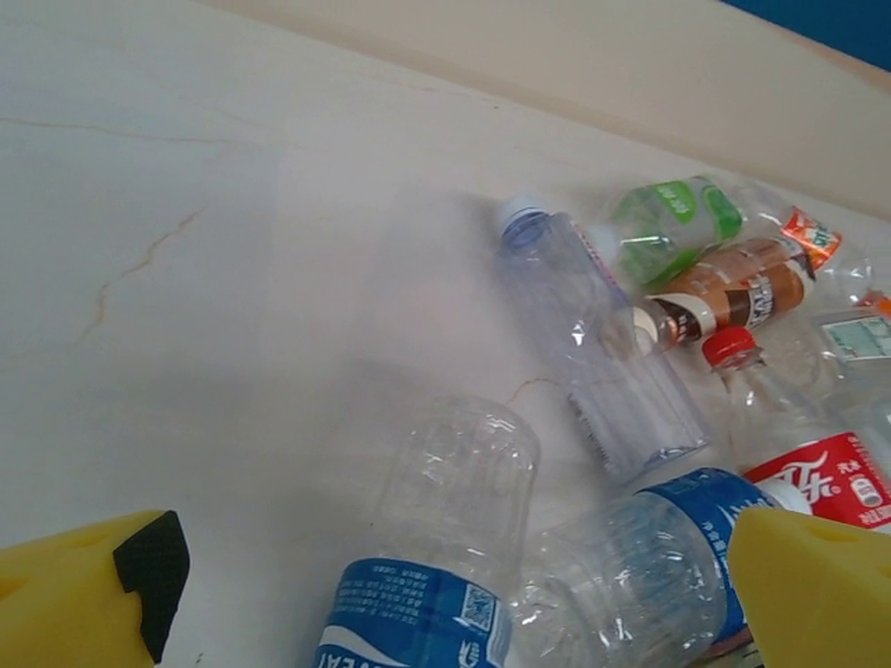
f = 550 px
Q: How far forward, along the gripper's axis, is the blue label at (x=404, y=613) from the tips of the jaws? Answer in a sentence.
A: Depth-wise, along the approach, the blue label at (x=404, y=613) lies in front of the fingers by 4.6 centimetres.
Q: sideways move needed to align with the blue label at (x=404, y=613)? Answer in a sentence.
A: The TCP must translate sideways to align with the blue label at (x=404, y=613), by 1.5 centimetres to the left.
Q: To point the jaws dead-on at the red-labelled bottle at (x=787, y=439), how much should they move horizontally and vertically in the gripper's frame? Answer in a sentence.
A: Aligning the claw with the red-labelled bottle at (x=787, y=439) in the gripper's own frame takes 18.2 centimetres to the right and 10.7 centimetres down.
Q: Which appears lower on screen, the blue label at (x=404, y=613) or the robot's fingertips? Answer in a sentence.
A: The blue label at (x=404, y=613) is lower in the photo.
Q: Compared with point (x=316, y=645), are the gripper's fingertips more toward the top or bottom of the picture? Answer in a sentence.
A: The gripper's fingertips are closer to the top edge than point (x=316, y=645).
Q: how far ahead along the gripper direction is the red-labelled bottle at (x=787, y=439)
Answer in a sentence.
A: The remaining forward travel before the fingers are even with the red-labelled bottle at (x=787, y=439) is 17.3 centimetres.
